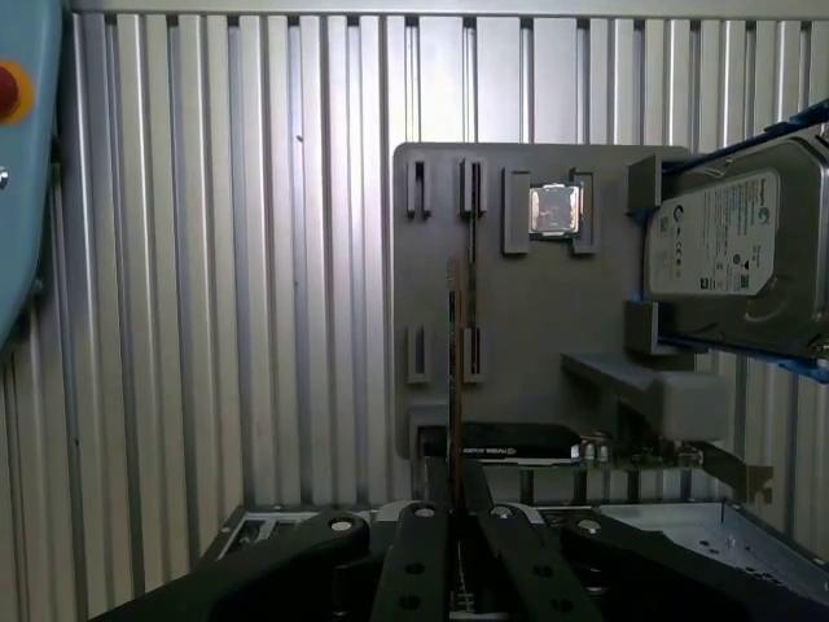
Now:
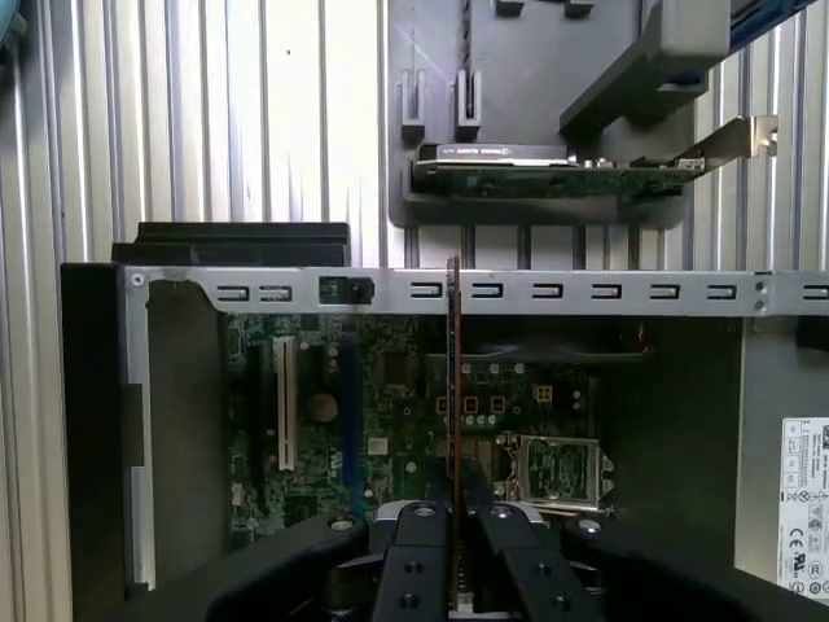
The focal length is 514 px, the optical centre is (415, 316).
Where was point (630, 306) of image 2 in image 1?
out of view
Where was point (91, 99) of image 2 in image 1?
[104, 341]
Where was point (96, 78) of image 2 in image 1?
[109, 321]
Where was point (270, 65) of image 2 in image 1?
[278, 307]
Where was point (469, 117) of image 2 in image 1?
[474, 373]
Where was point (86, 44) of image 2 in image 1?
[99, 289]
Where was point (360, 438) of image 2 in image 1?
out of view
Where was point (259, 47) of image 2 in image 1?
[268, 290]
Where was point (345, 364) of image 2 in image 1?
hidden
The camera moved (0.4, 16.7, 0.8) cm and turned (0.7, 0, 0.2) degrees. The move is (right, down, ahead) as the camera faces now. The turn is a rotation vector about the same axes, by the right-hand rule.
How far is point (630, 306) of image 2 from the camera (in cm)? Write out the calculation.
Same point in image 1: out of view, so can't triangulate
Depth by eye ≈ 18.8 cm
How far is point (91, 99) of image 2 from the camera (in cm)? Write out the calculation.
Same point in image 1: (104, 341)
Lens distortion: small
Without the rotation = (104, 341) rotated by (-0.7, 0, -0.2) degrees = (104, 348)
Parallax in y = 348 - 99 = 249 px
Pixels from centre = 348 - 316 = 32 px
Depth = (focal length * move down - pixels from centre * move ahead) / parallax = (514 * 16.7 - 32 * 0.8) / 249 = (8583.8 - 25.6) / 249 = 8558.2 / 249 = 34.4 cm
